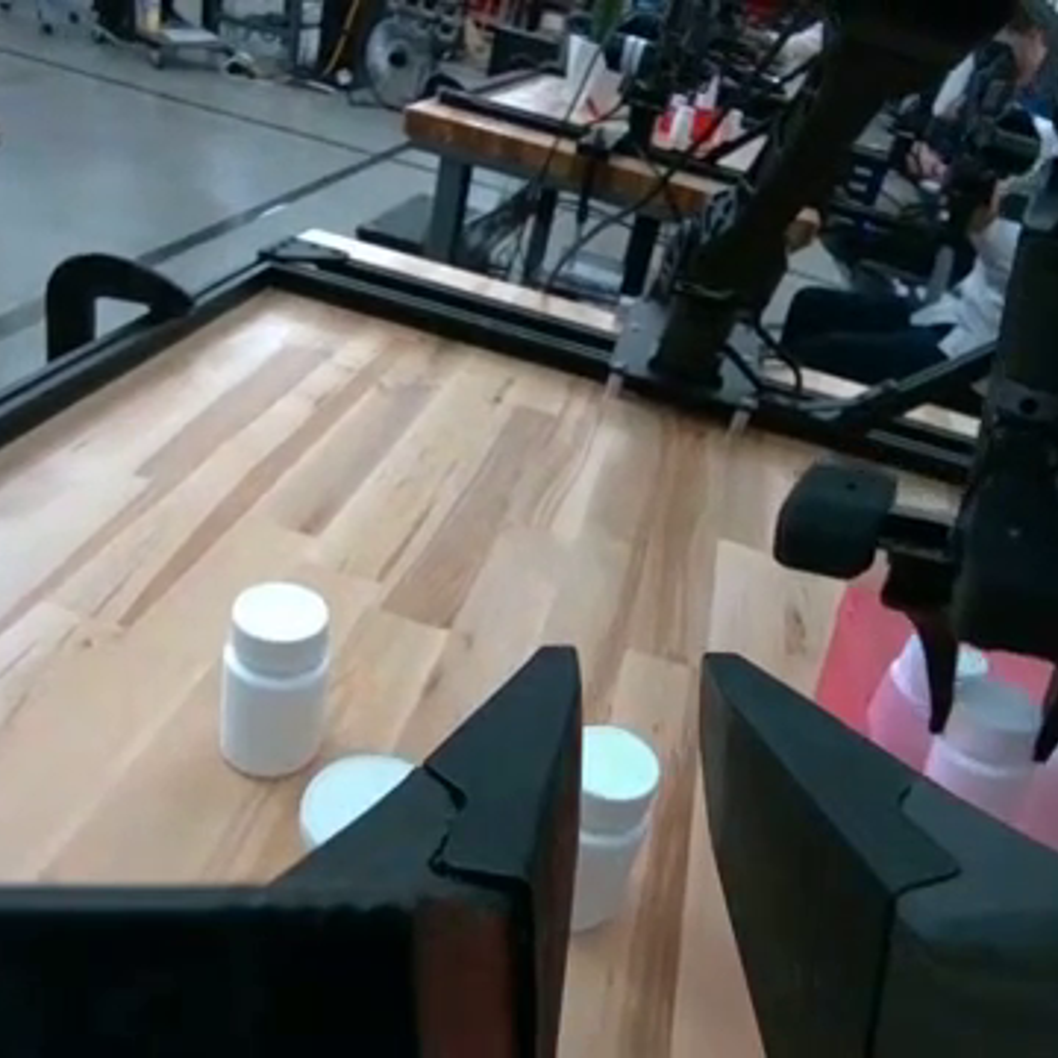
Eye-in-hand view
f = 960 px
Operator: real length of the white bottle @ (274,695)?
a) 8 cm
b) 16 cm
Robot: a
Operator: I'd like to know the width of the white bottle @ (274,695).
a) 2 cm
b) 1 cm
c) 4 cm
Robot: c
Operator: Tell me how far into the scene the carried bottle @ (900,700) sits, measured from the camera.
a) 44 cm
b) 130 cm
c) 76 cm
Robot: a
